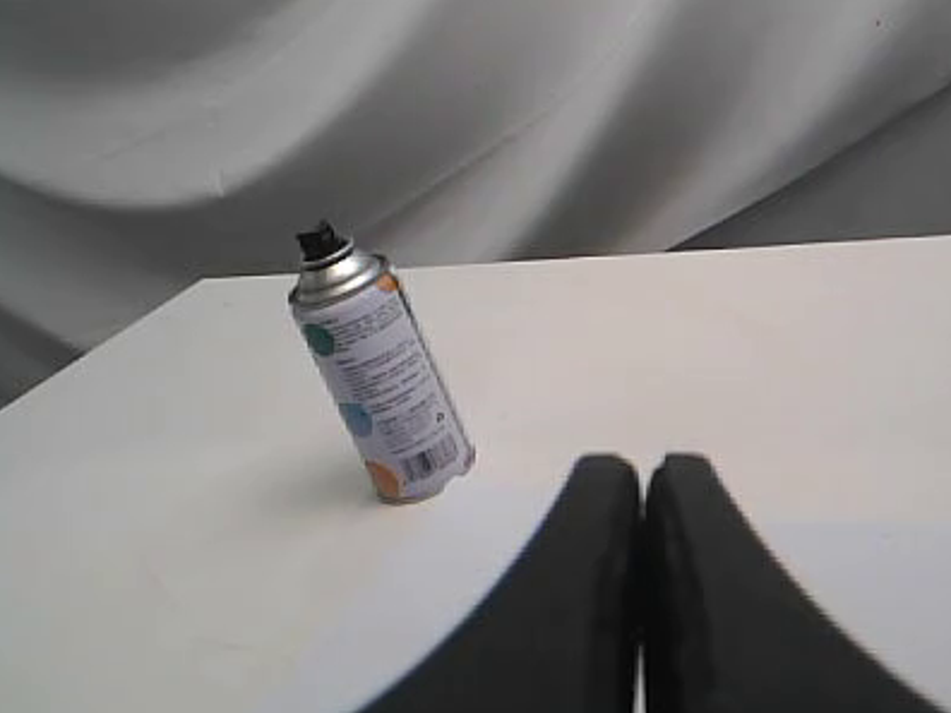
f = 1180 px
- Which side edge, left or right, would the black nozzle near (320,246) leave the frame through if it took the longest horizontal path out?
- Right.
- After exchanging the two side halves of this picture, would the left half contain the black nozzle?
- No.
